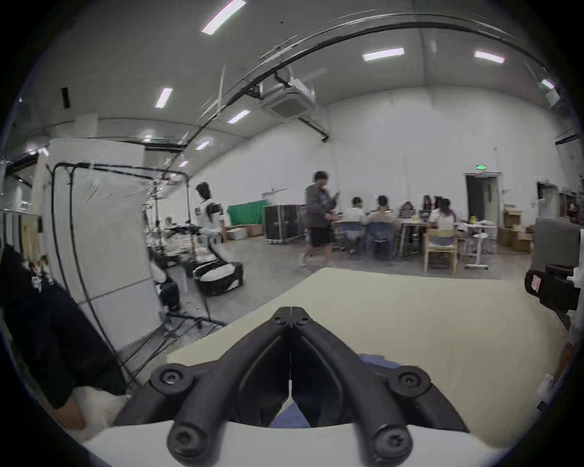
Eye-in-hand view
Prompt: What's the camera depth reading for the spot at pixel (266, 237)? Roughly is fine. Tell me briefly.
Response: From the lens, the spot at pixel (266, 237) is about 5.9m away.

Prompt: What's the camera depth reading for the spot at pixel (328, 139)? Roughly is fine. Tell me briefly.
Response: From the lens, the spot at pixel (328, 139) is about 6.1m away.

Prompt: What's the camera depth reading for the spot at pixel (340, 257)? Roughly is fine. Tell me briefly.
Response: From the lens, the spot at pixel (340, 257) is about 3.7m away.

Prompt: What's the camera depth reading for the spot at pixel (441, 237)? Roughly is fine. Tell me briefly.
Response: From the lens, the spot at pixel (441, 237) is about 2.1m away.

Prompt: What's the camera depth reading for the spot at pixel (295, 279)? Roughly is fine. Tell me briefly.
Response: From the lens, the spot at pixel (295, 279) is about 2.7m away.

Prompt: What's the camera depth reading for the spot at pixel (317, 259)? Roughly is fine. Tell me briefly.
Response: From the lens, the spot at pixel (317, 259) is about 3.7m away.

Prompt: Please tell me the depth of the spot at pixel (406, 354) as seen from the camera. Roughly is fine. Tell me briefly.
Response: From where the picture was taken, the spot at pixel (406, 354) is about 0.5m away.

